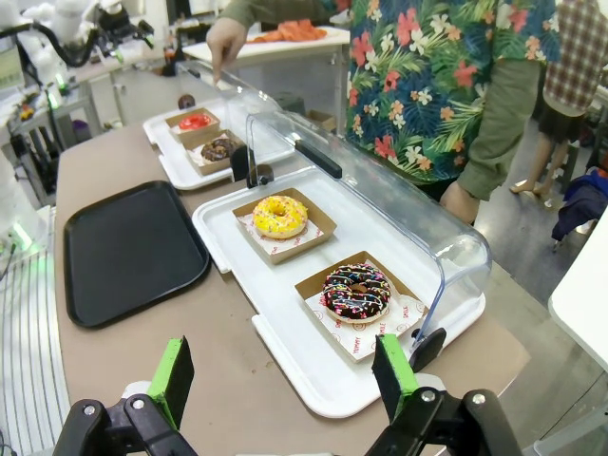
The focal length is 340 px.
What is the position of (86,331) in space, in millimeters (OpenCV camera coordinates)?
(-339, 150, 448)

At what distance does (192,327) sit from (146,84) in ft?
13.119

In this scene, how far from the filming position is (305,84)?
2.432m

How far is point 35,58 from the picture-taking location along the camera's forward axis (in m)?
1.500

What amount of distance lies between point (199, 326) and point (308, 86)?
235.7cm

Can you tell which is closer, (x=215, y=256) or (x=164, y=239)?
(x=215, y=256)

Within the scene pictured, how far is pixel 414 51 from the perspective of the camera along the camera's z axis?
580 millimetres

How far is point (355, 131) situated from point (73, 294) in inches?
28.25

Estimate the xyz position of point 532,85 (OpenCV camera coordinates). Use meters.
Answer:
(0.401, -0.264, 0.472)

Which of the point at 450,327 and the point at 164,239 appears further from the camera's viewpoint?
the point at 164,239

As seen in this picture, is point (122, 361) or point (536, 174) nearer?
point (122, 361)

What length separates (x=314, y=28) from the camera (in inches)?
68.97

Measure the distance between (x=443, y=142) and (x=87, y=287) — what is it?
726 mm

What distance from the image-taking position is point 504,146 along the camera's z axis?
55.1 cm

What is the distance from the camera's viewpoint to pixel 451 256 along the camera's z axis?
320 mm

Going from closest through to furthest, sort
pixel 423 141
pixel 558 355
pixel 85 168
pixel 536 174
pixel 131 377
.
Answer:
pixel 131 377 < pixel 423 141 < pixel 85 168 < pixel 558 355 < pixel 536 174

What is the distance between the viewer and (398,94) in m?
0.659

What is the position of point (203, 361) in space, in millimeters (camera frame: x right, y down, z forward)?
(-133, 167, 420)

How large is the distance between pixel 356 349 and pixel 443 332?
108 millimetres

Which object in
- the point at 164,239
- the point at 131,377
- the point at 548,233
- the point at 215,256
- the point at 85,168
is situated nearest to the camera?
the point at 131,377

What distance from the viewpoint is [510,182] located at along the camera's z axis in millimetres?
2105

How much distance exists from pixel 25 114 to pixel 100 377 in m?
2.188

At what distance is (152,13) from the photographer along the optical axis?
10.439 ft
